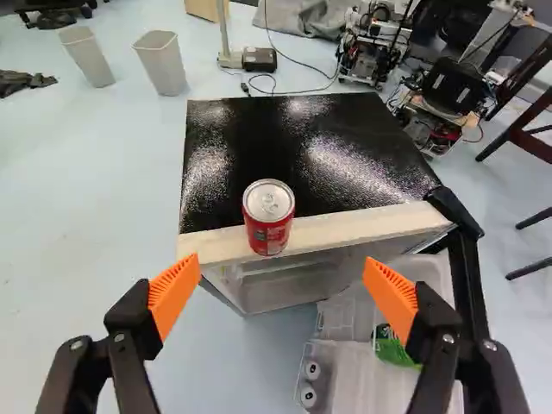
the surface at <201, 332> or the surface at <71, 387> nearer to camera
The surface at <71, 387>.
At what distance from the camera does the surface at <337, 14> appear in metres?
It's 2.40 metres away.
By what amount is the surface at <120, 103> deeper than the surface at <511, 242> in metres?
It's 0.47 metres farther away.
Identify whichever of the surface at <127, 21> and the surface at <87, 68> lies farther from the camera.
The surface at <127, 21>, it's more distant.
